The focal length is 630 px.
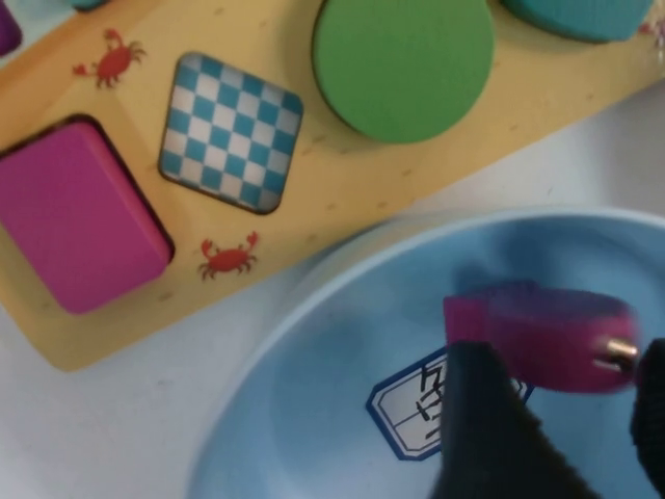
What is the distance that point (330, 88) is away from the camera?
0.124 meters

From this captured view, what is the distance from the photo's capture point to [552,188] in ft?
0.492

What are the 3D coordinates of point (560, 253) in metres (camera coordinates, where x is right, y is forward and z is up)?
(0.049, 0.139, 0.001)

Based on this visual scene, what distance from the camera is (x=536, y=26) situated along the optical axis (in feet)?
0.434

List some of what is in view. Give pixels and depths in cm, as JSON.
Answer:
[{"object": "blue bowl", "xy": [313, 395], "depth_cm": 15.4}, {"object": "magenta block", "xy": [78, 213], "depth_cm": 12.6}, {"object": "green disc", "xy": [404, 62], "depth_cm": 12.3}]

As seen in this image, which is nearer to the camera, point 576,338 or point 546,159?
point 576,338

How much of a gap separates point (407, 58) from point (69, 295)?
0.083 m

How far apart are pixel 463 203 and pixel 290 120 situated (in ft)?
0.150

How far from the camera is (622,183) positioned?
5.95 inches

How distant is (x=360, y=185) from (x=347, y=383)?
0.049 metres

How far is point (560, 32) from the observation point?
0.132m

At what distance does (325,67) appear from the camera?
0.122 m

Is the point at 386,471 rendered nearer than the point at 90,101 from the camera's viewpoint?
No

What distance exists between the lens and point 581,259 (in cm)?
13.9

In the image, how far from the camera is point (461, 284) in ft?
0.478

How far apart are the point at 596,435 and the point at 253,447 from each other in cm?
8.6

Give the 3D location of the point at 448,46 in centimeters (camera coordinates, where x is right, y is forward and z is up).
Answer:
(2.2, 12.3, 4.0)
